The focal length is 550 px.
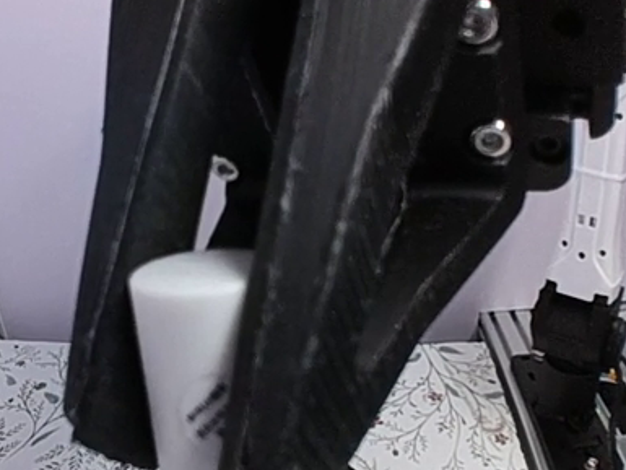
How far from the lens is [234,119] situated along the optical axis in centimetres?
8.0

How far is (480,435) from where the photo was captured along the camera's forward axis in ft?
1.642

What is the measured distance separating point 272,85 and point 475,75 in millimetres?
31

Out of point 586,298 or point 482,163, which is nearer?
point 482,163

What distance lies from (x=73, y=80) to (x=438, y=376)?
0.566 metres

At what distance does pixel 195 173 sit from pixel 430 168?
4.1 centimetres

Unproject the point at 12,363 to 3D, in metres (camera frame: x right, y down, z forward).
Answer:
(-0.398, 0.174, 0.650)

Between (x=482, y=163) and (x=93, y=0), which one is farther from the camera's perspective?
(x=93, y=0)

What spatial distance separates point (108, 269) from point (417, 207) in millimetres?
51

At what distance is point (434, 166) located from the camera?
0.295 feet

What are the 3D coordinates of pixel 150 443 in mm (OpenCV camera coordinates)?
(-19, 25, 60)

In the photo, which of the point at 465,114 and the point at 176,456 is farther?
the point at 465,114

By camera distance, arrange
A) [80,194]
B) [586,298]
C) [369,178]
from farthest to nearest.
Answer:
[80,194] → [586,298] → [369,178]

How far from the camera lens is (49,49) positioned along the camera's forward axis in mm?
622

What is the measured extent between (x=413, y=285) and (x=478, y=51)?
34mm

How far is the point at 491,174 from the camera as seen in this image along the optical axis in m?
0.089

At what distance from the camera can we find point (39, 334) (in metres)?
0.768

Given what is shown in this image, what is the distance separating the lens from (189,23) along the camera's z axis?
0.067 metres

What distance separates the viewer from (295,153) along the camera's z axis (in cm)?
5.3

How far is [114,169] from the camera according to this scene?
0.062 m

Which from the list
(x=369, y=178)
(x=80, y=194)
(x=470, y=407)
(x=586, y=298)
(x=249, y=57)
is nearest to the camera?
(x=369, y=178)

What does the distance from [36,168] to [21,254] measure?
138 mm

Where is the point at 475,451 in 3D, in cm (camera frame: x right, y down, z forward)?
(15.7, 19.9, 48.0)
